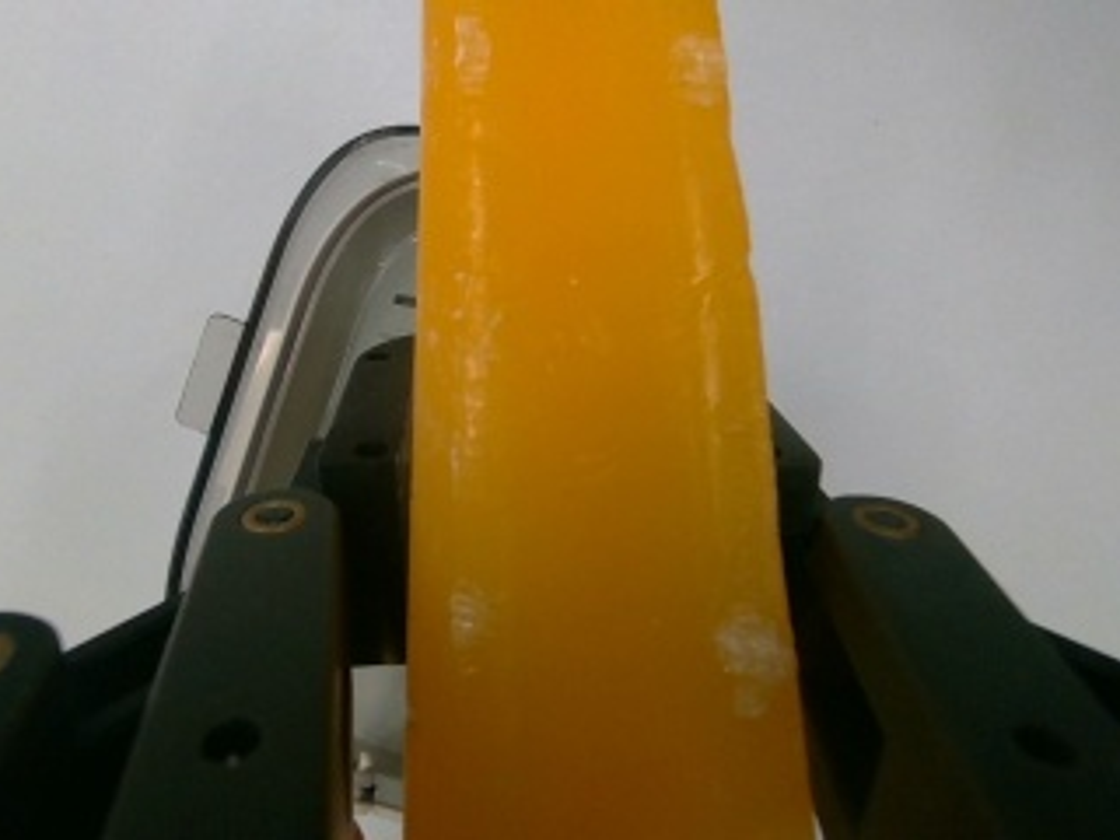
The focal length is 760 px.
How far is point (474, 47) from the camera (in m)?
0.083
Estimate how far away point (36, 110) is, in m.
0.207
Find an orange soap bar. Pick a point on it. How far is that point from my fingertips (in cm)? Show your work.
Where the fingertips would meet: at (554, 434), depth ≈ 11.2 cm
Orange soap bar: at (607, 705), depth ≈ 6.7 cm
Forward = object depth - fingertip depth = 6.7 - 11.2 = -4.5 cm
Right of the fingertips ≈ 0.1 cm
Down from the fingertips ≈ 2.3 cm
Total distance = √(forward² + right² + down²) = √((-4.5)² + 0.1² + 2.3²) = 5.1 cm
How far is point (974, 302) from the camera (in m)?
0.201
